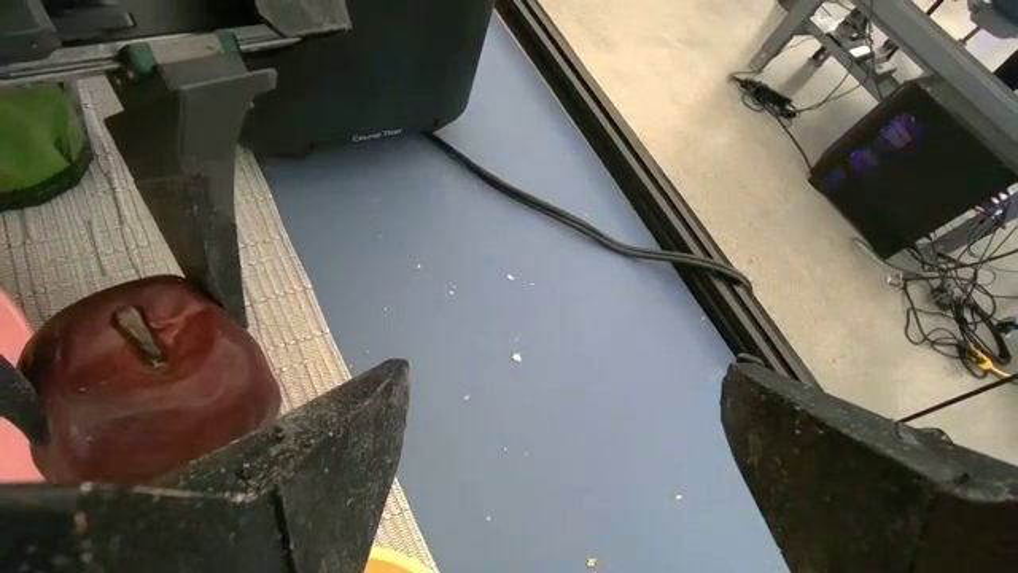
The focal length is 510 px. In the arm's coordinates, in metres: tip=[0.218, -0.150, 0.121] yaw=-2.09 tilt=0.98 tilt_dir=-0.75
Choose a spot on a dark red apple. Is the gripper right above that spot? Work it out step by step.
Dark red apple: pixel (147, 371)
Spot straight below the gripper: (435, 496)
Offset right in the image ≈ -0.094 m
Offset up in the image ≈ 0.012 m
Image right, in the arm's axes = (cos(yaw), sin(yaw)) = (cos(-2.09), sin(-2.09)) = (-0.496, -0.868)
Image up, in the arm's axes = (-sin(yaw), cos(yaw)) = (0.868, -0.496)
Move = offset right × image right + offset up × image up = -0.094 × (-0.496, -0.868) + 0.012 × (0.868, -0.496) = (0.057, 0.076) m
New position = tip + move = (0.218, -0.150) + (0.057, 0.076) = (0.275, -0.074) m
Distance to move = √(0.057² + 0.076²) = 0.095 m
Lined up (within 0.02 m)? 0.095 ≥ 0.02, so no
